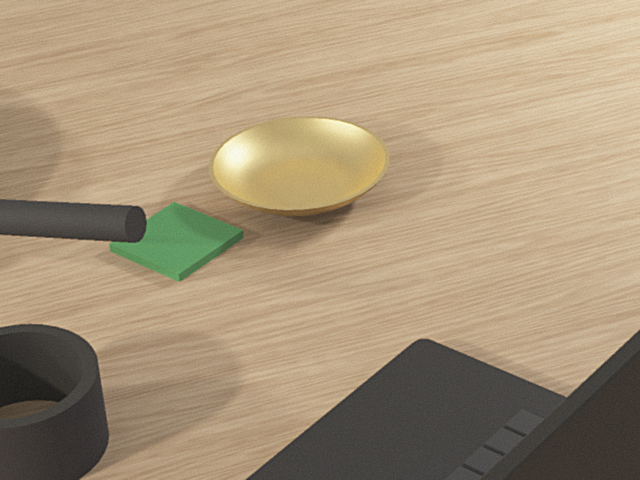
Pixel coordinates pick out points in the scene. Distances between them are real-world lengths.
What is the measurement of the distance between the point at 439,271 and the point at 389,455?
0.189 m

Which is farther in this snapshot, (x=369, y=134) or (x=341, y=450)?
(x=369, y=134)

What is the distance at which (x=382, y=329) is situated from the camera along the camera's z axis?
1.064m

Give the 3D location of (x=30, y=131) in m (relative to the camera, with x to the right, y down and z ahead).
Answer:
(-0.204, -0.077, 1.284)

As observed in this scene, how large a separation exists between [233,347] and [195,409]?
0.059 metres

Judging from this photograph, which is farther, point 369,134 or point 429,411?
point 369,134

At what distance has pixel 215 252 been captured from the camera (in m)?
1.135

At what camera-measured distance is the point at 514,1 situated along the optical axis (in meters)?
1.413

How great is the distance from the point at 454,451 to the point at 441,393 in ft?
0.162

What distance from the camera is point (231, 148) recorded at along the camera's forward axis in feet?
3.980

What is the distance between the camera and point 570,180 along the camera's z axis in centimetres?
118.9

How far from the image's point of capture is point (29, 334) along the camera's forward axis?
1.000 m

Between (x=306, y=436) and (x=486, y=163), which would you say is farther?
(x=486, y=163)

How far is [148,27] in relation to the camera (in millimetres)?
1411

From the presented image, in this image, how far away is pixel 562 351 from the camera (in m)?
1.036

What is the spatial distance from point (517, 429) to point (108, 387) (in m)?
0.236

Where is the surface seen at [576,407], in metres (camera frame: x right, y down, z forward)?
(0.095, 0.062, 0.676)
